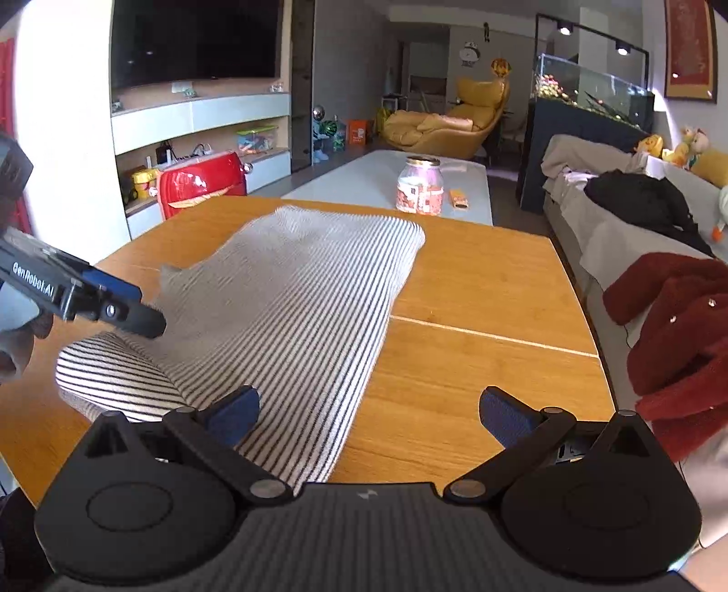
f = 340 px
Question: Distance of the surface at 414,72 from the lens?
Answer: Somewhere near 209.7 inches.

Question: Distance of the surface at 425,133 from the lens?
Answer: Somewhere near 82.4 inches.

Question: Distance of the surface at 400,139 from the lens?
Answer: Somewhere near 89.4 inches.

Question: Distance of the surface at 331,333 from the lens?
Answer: Somewhere near 8.4 inches.

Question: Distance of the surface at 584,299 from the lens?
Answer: Somewhere near 47.2 inches.

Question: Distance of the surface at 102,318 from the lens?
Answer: Somewhere near 5.8 inches.

